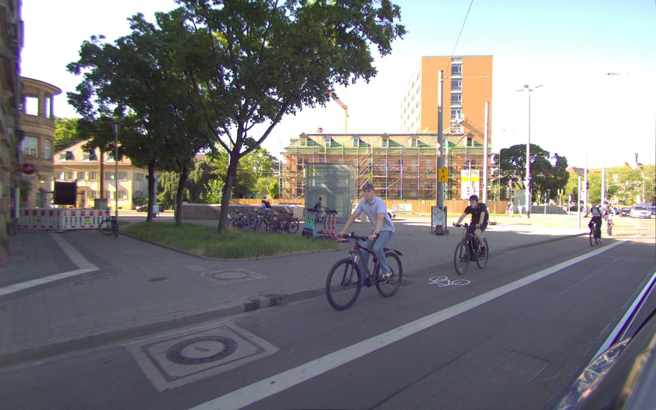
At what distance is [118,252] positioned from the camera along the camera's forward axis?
938 centimetres

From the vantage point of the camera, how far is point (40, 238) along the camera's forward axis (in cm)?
1266

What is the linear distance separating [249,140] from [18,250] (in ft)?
26.1

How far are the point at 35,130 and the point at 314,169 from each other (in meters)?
27.6

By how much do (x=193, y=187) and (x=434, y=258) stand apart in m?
54.9

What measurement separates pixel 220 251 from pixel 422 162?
184 feet

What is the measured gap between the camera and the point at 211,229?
16.0 metres

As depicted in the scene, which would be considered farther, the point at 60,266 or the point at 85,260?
the point at 85,260

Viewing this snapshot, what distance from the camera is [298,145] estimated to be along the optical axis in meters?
61.1

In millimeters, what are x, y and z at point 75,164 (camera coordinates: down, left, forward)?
(-6145, 42963, 58773)

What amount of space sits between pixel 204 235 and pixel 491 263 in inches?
375

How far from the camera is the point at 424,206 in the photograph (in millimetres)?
54228

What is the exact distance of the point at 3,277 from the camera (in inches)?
219

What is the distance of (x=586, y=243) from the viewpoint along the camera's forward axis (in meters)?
13.6

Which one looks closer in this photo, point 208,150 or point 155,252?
point 155,252

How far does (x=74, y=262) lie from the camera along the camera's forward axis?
738 centimetres

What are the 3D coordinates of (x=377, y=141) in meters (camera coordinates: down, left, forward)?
(-10.01, -9.51, 59.80)

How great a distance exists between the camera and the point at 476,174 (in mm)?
55325

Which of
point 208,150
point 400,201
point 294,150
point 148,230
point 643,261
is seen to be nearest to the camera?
point 643,261

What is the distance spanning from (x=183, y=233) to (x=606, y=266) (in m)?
13.4

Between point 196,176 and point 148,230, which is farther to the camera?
point 196,176

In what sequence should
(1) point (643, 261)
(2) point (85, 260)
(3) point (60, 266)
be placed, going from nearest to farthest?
(3) point (60, 266) → (2) point (85, 260) → (1) point (643, 261)

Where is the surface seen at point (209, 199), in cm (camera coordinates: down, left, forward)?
(-33, 1904, 5687)
